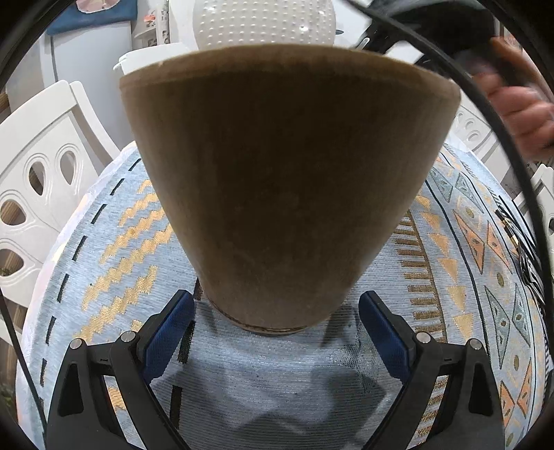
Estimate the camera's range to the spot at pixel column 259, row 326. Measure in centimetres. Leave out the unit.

10.3

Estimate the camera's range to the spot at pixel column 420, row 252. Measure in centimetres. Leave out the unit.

15.6

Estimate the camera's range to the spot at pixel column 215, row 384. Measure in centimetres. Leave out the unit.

9.4

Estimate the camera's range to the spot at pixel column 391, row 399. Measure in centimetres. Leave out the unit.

8.6

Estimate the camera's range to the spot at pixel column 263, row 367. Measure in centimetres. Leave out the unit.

10.3

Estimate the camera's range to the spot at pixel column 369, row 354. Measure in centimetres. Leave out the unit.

10.7

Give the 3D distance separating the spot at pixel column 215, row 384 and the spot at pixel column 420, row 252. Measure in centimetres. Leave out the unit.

18.5

